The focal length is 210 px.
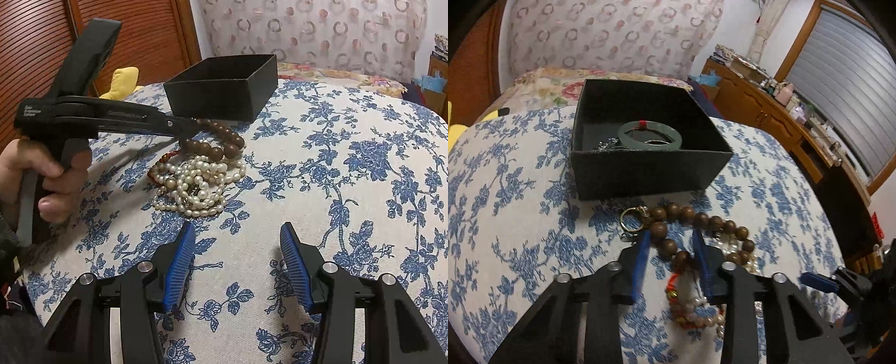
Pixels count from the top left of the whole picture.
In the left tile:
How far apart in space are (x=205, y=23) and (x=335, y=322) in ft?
8.308

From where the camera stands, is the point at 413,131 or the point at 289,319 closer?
the point at 289,319

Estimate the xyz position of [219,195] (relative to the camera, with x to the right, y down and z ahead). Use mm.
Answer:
(-4, 11, 166)

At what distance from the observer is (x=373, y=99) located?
9.49 inches

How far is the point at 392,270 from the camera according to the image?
0.094 m

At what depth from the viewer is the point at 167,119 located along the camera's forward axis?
0.180 metres

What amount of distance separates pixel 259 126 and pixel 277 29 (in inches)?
78.84

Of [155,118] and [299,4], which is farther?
[299,4]

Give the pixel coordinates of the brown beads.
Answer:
(218, 144)

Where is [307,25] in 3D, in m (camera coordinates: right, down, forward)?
(0.754, -1.465, 1.409)

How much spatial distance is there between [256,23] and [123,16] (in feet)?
4.688

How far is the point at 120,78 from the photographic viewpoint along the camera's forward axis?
612mm

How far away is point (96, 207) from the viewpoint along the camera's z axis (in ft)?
0.641

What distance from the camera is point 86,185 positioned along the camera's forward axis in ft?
0.749

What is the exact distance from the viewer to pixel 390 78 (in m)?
1.310

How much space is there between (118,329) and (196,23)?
2.483 metres

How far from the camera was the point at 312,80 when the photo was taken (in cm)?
99.9

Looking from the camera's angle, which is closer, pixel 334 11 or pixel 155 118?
pixel 155 118
